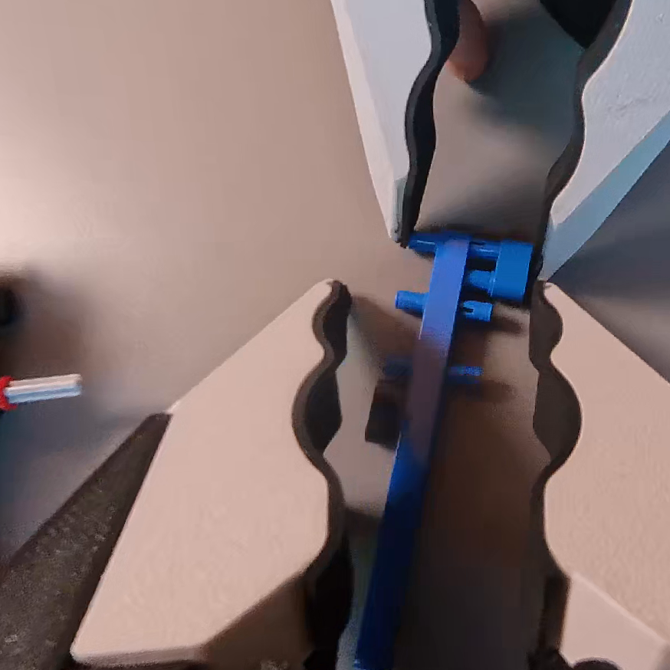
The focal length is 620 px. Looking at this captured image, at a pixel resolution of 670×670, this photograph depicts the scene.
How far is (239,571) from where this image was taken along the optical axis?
0.238 feet

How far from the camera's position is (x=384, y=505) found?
14.6cm

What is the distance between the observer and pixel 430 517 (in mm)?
143

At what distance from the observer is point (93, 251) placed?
17.3 cm

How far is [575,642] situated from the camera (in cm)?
6.7

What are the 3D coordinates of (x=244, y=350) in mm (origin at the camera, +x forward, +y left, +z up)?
(113, 14, -3)

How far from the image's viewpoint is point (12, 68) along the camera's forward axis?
0.19 metres

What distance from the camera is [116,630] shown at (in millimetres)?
68

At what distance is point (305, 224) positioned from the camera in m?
0.17

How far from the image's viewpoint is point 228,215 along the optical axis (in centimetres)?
16.9
